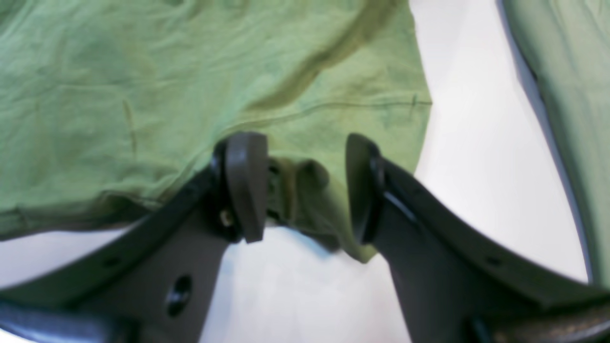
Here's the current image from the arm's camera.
Operator: Estimate how far pixel (x=369, y=54) lies from pixel (x=590, y=173) in the physical scene. In cm, please.
Robot: Around 20.4 centimeters
Operator: Estimate how far pixel (x=341, y=95) lies from pixel (x=179, y=14) in the physical scene. In cm, please.
Robot: Around 15.1 centimeters
Operator: Estimate how far pixel (x=14, y=176) lies from pixel (x=154, y=156) in the physical scene. In cm, please.
Robot: Around 8.8 centimeters
Operator: Tell me how far into the scene pixel (x=369, y=54) sits, measured from the camera. In cm, please.
Robot: Around 20.9 centimeters
Operator: Need depth of pixel (x=179, y=14) from the camera. In cm, please.
Robot: Around 21.1 centimeters
Operator: Check if pixel (x=14, y=176) is closer to camera than pixel (x=590, y=173).
Robot: Yes
Operator: Estimate depth: pixel (x=364, y=309). In cm, please.
Robot: Around 16.5 centimeters
